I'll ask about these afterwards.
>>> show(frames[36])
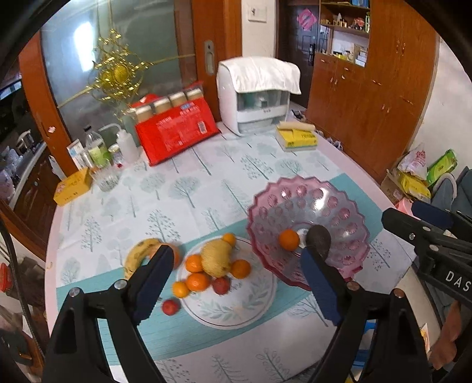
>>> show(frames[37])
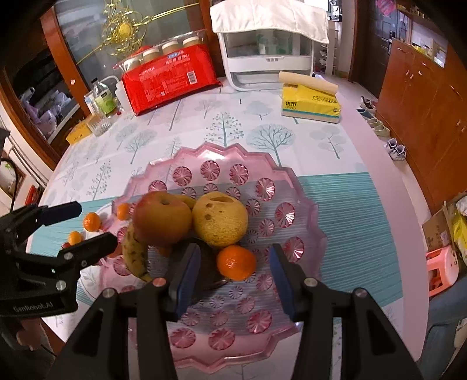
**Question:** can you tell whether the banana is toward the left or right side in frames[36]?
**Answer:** left

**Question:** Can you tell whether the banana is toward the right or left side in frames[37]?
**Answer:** left

